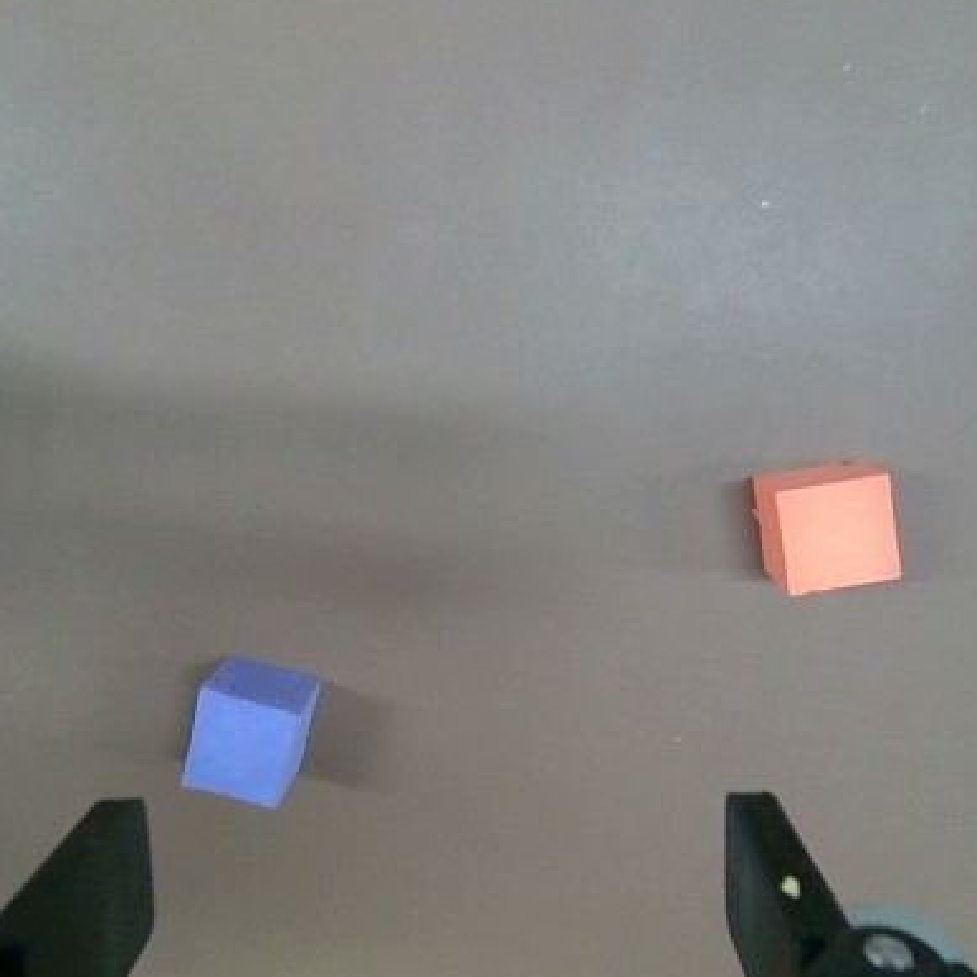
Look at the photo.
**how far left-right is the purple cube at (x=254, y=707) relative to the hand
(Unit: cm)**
12.9 to the left

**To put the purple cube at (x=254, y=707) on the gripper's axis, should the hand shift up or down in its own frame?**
down

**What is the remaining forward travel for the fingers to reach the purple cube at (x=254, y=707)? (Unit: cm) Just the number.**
38.6

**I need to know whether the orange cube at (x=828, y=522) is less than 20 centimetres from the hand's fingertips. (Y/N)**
N

